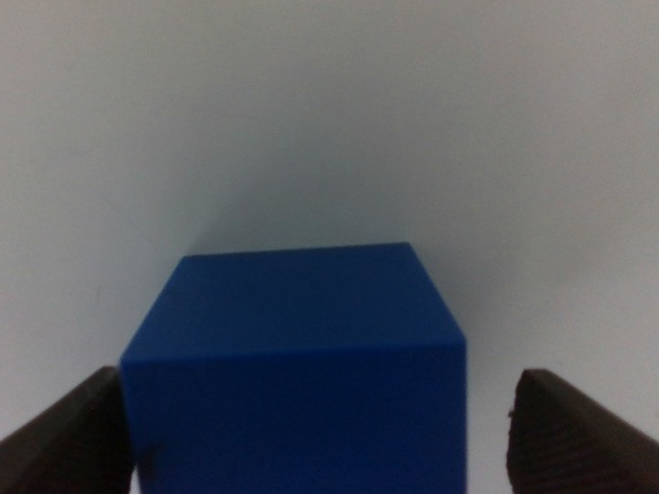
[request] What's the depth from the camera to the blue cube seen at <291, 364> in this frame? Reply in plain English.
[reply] The depth of the blue cube seen at <291, 364> is 3.6 inches.
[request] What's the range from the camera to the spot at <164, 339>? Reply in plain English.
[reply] From where the picture was taken, the spot at <164, 339> is about 3.8 inches away.
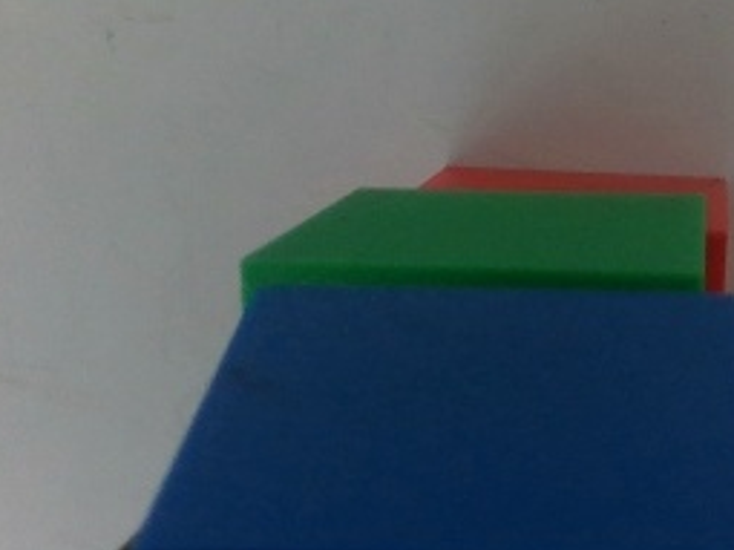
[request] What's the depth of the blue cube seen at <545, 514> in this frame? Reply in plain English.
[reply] The depth of the blue cube seen at <545, 514> is 3.5 inches.
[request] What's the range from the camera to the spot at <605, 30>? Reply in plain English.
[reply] From where the picture was taken, the spot at <605, 30> is about 8.8 inches away.
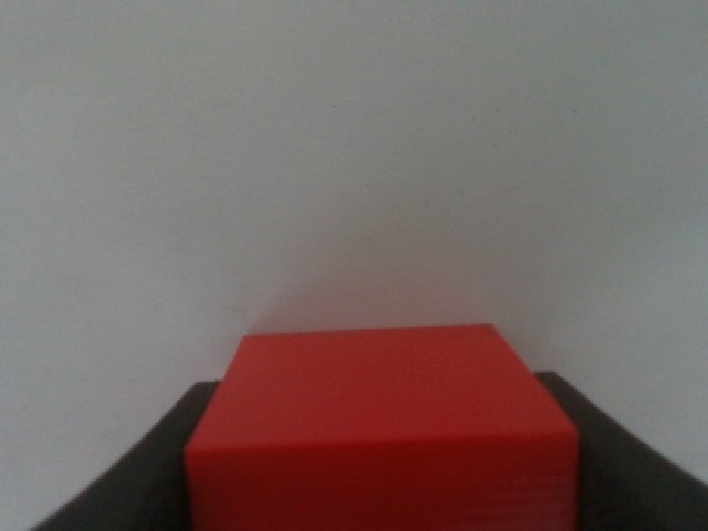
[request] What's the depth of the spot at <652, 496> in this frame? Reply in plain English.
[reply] The depth of the spot at <652, 496> is 3.0 inches.
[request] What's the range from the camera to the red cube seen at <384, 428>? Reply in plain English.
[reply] From where the picture was taken, the red cube seen at <384, 428> is about 3.6 inches away.
